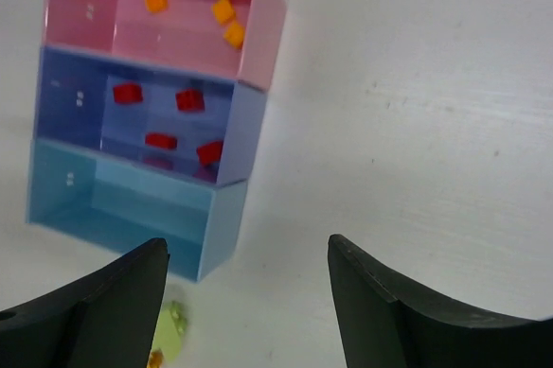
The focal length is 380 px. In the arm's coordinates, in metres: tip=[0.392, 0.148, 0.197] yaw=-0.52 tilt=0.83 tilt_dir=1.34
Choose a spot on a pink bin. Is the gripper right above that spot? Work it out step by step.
Pink bin: pixel (98, 13)
Going straight down, the gripper lands at: (317, 199)
Offset right in the picture ~ -0.186 m
Offset up in the picture ~ 0.163 m
Picture right, in the arm's axes = (cos(yaw), sin(yaw)) = (cos(-0.52), sin(-0.52)) = (0.868, -0.497)
Picture up, in the arm's axes = (-sin(yaw), cos(yaw)) = (0.497, 0.868)
Move = offset right * picture right + offset up * picture up = -0.186 * (0.868, -0.497) + 0.163 * (0.497, 0.868) = (-0.080, 0.234) m
Goal = tip + move = (0.392, 0.148) + (-0.080, 0.234) = (0.312, 0.382) m
Length of the move = sqrt((-0.080)**2 + 0.234**2) = 0.247 m
Lined up (within 0.02 m)? 0.247 >= 0.02, so no
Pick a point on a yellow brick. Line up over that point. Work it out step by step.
Yellow brick: pixel (223, 10)
Going straight down, the gripper lands at: (317, 199)
Offset right in the picture ~ -0.072 m
Offset up in the picture ~ 0.154 m
Picture right, in the arm's axes = (cos(yaw), sin(yaw)) = (cos(-0.52), sin(-0.52)) = (0.868, -0.497)
Picture up, in the arm's axes = (-sin(yaw), cos(yaw)) = (0.497, 0.868)
Move = offset right * picture right + offset up * picture up = -0.072 * (0.868, -0.497) + 0.154 * (0.497, 0.868) = (0.014, 0.169) m
Goal = tip + move = (0.392, 0.148) + (0.014, 0.169) = (0.406, 0.317) m
Length of the move = sqrt(0.014**2 + 0.169**2) = 0.170 m
Lined up to begin with (within 0.02 m)? 0.170 >= 0.02, so no
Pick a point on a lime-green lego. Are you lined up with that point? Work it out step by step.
Lime-green lego: pixel (170, 329)
Going straight down, the gripper lands at: (317, 199)
Offset right in the picture ~ -0.130 m
Offset up in the picture ~ -0.119 m
Picture right, in the arm's axes = (cos(yaw), sin(yaw)) = (cos(-0.52), sin(-0.52)) = (0.868, -0.497)
Picture up, in the arm's axes = (-sin(yaw), cos(yaw)) = (0.497, 0.868)
Move = offset right * picture right + offset up * picture up = -0.130 * (0.868, -0.497) + (-0.119) * (0.497, 0.868) = (-0.172, -0.039) m
Goal = tip + move = (0.392, 0.148) + (-0.172, -0.039) = (0.220, 0.109) m
Length of the move = sqrt((-0.172)**2 + (-0.039)**2) = 0.176 m
Lined up (within 0.02 m)? 0.176 >= 0.02, so no
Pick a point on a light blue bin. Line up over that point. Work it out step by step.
Light blue bin: pixel (112, 202)
Going straight down, the gripper lands at: (317, 199)
Offset right in the picture ~ -0.206 m
Offset up in the picture ~ -0.007 m
Picture right, in the arm's axes = (cos(yaw), sin(yaw)) = (cos(-0.52), sin(-0.52)) = (0.868, -0.497)
Picture up, in the arm's axes = (-sin(yaw), cos(yaw)) = (0.497, 0.868)
Move = offset right * picture right + offset up * picture up = -0.206 * (0.868, -0.497) + (-0.007) * (0.497, 0.868) = (-0.182, 0.096) m
Goal = tip + move = (0.392, 0.148) + (-0.182, 0.096) = (0.210, 0.244) m
Length of the move = sqrt((-0.182)**2 + 0.096**2) = 0.206 m
Lined up to begin with (within 0.02 m)? 0.206 >= 0.02, so no
